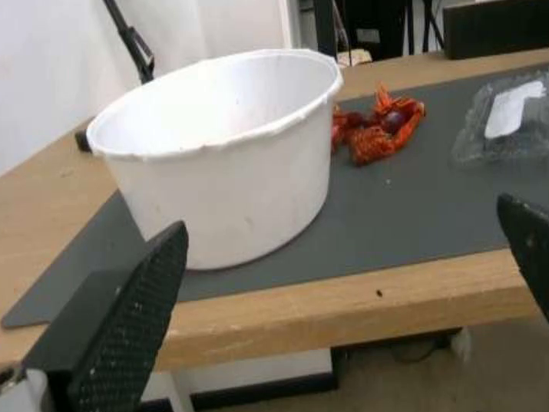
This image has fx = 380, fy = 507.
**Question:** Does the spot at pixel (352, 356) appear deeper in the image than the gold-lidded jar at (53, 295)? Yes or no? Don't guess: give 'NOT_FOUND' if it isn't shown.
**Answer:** NOT_FOUND

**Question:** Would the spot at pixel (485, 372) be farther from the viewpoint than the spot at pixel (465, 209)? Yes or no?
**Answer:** Yes

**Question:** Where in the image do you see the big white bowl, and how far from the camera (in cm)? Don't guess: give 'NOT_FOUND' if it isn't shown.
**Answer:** (227, 146), 25.5 cm

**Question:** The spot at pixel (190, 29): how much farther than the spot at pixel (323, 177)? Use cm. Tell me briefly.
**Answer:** Close to 50.2 cm.

